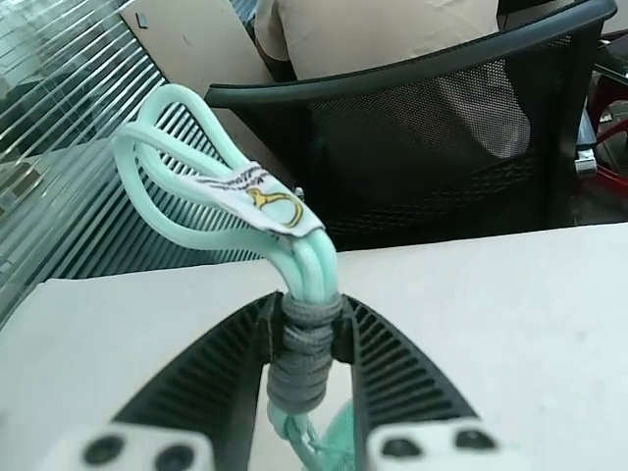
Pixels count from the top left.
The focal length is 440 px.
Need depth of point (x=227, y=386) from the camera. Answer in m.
~0.092 m

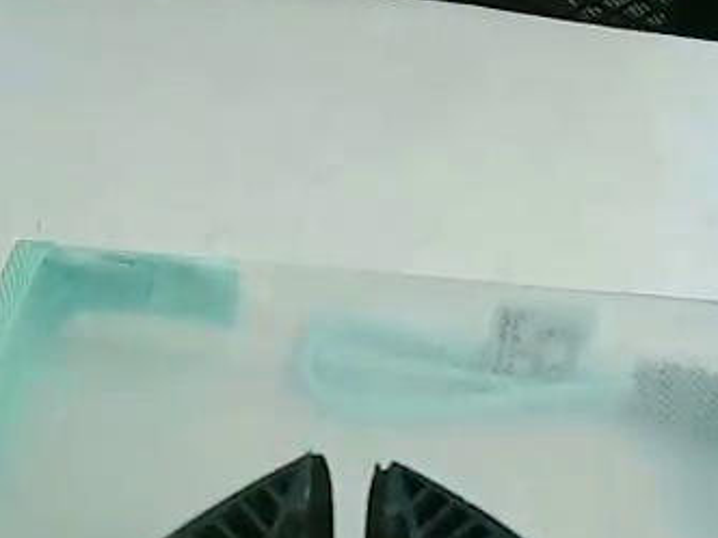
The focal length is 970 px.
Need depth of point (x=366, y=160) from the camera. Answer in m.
~0.356 m

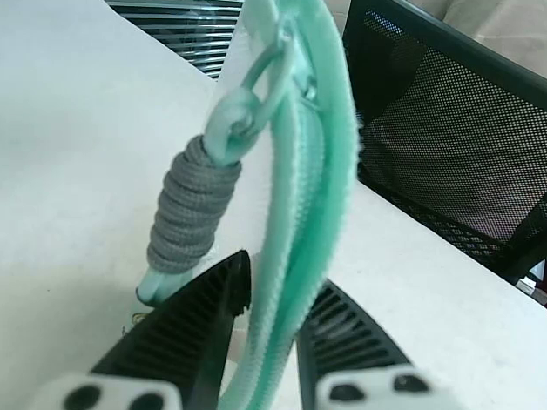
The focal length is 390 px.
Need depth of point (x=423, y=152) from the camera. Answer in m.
~0.672 m

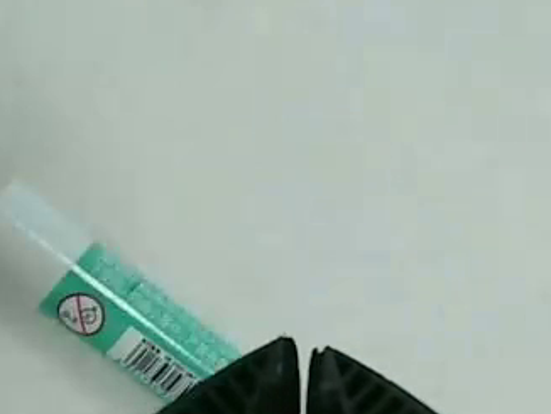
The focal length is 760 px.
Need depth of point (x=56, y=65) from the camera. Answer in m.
~0.208 m

